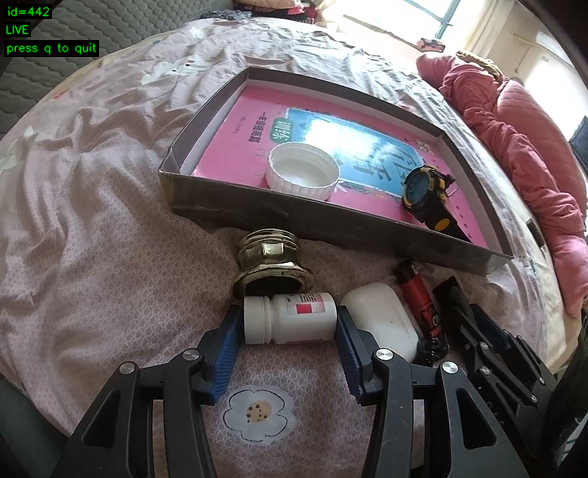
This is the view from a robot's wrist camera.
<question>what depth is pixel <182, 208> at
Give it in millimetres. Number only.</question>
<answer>124</answer>
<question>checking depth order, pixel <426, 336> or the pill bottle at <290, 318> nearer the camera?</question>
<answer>pill bottle at <290, 318></answer>
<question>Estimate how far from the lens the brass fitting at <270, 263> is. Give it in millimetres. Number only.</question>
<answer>106</answer>
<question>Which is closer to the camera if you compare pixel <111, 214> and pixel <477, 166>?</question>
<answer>pixel <111, 214></answer>
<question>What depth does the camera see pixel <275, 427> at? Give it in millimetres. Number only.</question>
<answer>88</answer>
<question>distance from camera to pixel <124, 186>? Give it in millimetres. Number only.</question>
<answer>122</answer>
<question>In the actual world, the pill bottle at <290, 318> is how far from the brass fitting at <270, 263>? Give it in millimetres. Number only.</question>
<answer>28</answer>
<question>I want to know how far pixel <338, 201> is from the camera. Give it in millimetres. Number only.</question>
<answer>160</answer>
